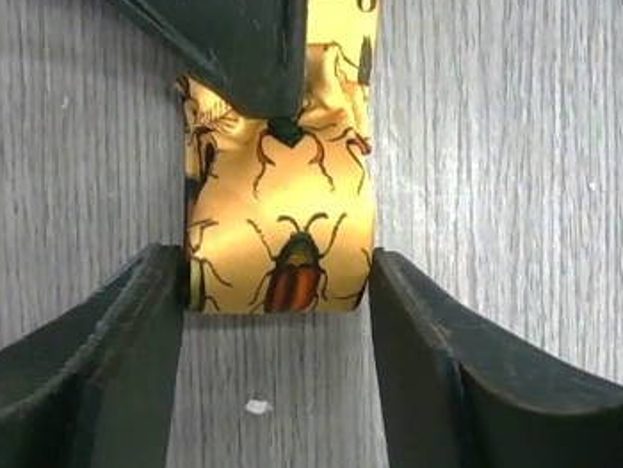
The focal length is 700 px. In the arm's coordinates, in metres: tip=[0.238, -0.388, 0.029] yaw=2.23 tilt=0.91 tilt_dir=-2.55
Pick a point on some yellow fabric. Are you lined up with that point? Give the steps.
Yellow fabric: at (280, 194)
Spot straight below the gripper: (276, 265)
Error right in the picture ≈ 0.000 m
Error up in the picture ≈ 0.015 m
Picture right, in the arm's axes = (cos(yaw), sin(yaw)) = (cos(2.23), sin(2.23)) = (-0.612, 0.790)
Picture up, in the arm's axes = (-sin(yaw), cos(yaw)) = (-0.790, -0.612)
Move = error right * picture right + error up * picture up = 0.000 * (-0.612, 0.790) + 0.015 * (-0.790, -0.612) = (-0.012, -0.009) m
New position = tip + move = (0.238, -0.388) + (-0.012, -0.009) = (0.226, -0.397) m
Distance to move = sqrt((-0.012)^2 + (-0.009)^2) = 0.015 m
Lined up (within 0.02 m)? 0.015 < 0.02, so yes
